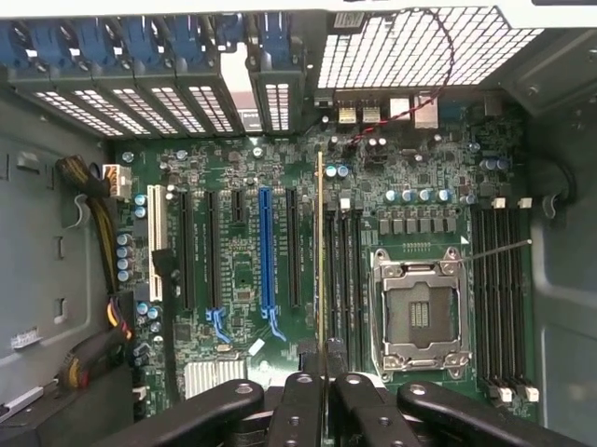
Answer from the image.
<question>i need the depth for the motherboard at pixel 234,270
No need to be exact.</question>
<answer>around 28 cm</answer>
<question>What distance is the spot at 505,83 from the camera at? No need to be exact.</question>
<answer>around 24 cm</answer>
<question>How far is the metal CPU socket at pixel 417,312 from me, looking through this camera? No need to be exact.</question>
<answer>around 28 cm</answer>
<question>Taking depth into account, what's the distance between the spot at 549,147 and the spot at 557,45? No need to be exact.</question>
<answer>around 10 cm</answer>
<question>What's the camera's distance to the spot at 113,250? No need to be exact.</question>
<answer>around 27 cm</answer>
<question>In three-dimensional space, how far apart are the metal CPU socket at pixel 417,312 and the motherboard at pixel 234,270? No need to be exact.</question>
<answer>around 14 cm</answer>
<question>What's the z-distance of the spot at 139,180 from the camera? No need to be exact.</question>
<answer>around 28 cm</answer>
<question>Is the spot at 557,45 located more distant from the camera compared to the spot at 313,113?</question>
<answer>no</answer>
